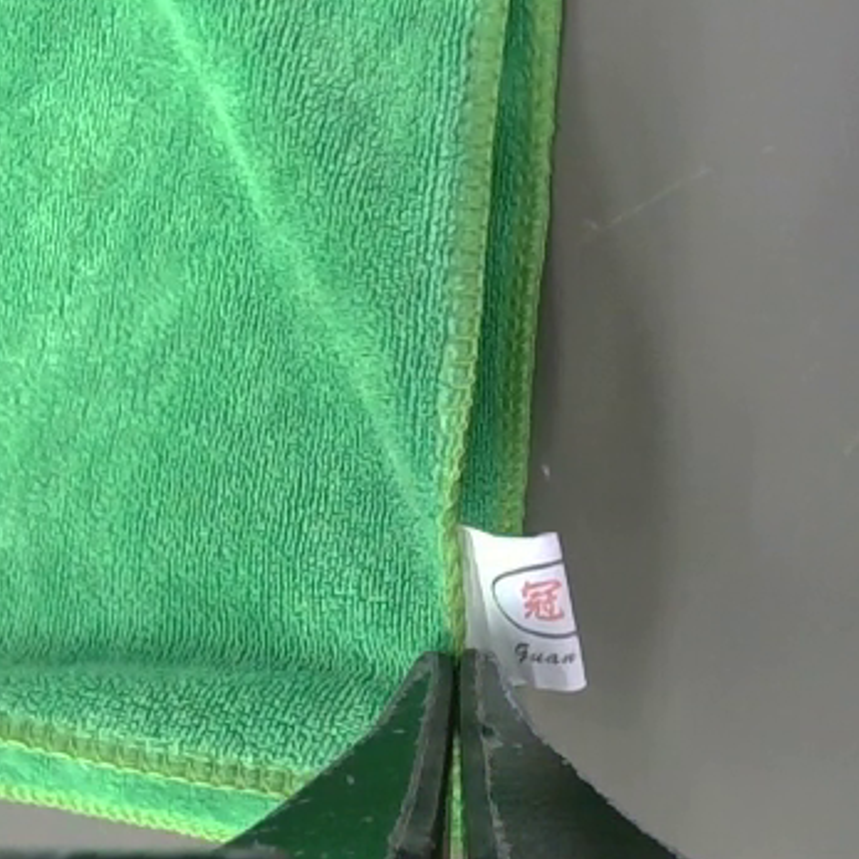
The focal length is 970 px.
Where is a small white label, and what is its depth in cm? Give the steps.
Position in the image: (518, 592)
Endpoints: (521, 538), (528, 683)
Apparent span = √((528 − 521)² + (683 − 538)²) = 145 px
Actual span ≈ 2.7 cm
Depth = focal length × actual span / apparent span = 970 × 2.7 / 145 = 18.1 cm
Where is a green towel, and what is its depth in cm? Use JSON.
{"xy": [117, 258], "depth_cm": 18.5}
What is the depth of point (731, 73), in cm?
15.7
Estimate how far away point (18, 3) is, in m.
0.18
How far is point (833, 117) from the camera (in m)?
0.15
